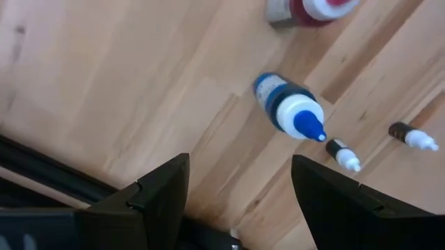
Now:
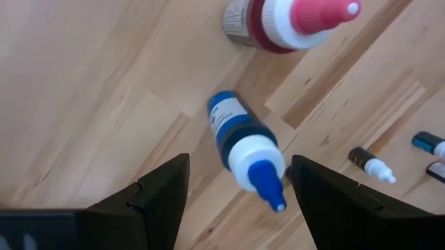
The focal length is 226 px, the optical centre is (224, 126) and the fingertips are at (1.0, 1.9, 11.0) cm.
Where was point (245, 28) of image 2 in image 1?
[287, 8]
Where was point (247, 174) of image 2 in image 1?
[293, 123]
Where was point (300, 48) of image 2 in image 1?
[333, 17]
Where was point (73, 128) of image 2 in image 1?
[147, 108]
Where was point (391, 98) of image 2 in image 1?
[430, 72]
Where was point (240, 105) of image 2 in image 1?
[282, 79]
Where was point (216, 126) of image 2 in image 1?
[263, 99]
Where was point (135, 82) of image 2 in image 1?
[195, 69]
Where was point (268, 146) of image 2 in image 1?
[308, 100]
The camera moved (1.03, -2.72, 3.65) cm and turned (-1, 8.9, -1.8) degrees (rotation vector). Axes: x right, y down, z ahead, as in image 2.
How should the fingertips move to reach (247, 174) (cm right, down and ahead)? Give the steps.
Same point in image 1: (293, 123)
Lens distortion: small
With the camera's turn undone = (293, 123) rotated by (1, -8.9, 1.8) degrees = (256, 121)
Shift in y = 121 − 174 = -53 px
Pixels from centre = 121 − 126 = -5 px
Depth = (focal length × move down − pixels from centre × move ahead) / shift = (226 × (-2.72) − (-5) × 3.65) / (-53) = (-614.72 − (-18.25)) / (-53) = -596.47 / (-53) = 11.3 cm
Right of the camera = (x − centre x) × depth / focal length = (247 − 224) × 11.3 / 226 = 1.2 cm
Down from the camera = (y − centre y) × depth / focal length = (174 − 126) × 11.3 / 226 = 2.4 cm
From the fingertips = (right, down, depth) − fingertips = (1.2, 2.4, 11.3) − (1.0, 1.9, 11.0) = (0.2, 0.5, 0.3) cm
Would closing now pinch that exact spot? yes
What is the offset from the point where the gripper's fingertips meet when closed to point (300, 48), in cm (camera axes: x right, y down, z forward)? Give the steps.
Same point in image 1: (333, 17)
Lens distortion: small
With the camera's turn undone = (333, 17) rotated by (1, -8.9, 1.8) degrees = (296, 22)
Shift in y = 22 − 48 = -26 px
Pixels from centre = 22 − 126 = -104 px
Depth = (focal length × move down − pixels from centre × move ahead) / shift = (226 × (-2.72) − (-104) × 3.65) / (-26) = (-614.72 − (-379.6)) / (-26) = -235.12 / (-26) = 9.0 cm
Right of the camera = (x − centre x) × depth / focal length = (300 − 224) × 9.0 / 226 = 3.0 cm
Down from the camera = (y − centre y) × depth / focal length = (48 − 126) × 9.0 / 226 = -3.1 cm
From the fingertips = (right, down, depth) − fingertips = (3.0, -3.1, 9.0) − (1.0, 1.9, 11.0) = (2.0, -5.0, -2.0) cm
Would closing now pinch that exact spot? no
